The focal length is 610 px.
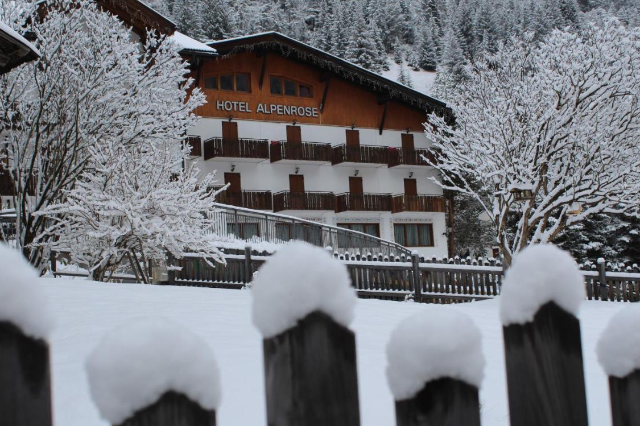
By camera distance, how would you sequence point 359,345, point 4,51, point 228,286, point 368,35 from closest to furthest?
point 359,345
point 4,51
point 228,286
point 368,35

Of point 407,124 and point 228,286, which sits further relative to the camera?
point 407,124

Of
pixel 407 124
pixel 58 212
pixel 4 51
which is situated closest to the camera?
pixel 4 51

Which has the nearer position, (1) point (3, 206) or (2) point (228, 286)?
(2) point (228, 286)

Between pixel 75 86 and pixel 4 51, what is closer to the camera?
pixel 4 51

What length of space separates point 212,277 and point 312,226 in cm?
830

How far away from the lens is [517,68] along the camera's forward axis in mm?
21343

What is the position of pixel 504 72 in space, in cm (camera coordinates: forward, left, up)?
(2172, -655, 499)

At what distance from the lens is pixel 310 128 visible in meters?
32.8

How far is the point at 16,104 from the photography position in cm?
1566

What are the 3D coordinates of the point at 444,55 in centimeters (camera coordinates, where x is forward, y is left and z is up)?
(7094, -1439, 1827)

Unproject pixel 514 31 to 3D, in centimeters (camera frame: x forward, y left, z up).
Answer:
(7211, -2295, 2140)

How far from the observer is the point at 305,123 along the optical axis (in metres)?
32.7

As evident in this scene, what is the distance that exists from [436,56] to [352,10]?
1233cm

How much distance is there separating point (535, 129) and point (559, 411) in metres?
18.2

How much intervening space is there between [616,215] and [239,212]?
17.9 metres

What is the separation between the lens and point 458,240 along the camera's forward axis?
38.5m

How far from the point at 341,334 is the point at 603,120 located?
746 inches

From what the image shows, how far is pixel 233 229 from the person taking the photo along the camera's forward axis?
914 inches

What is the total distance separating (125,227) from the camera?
13.8m

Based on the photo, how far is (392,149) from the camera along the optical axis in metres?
33.5

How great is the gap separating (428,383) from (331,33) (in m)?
71.1

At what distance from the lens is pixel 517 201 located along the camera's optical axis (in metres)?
17.2
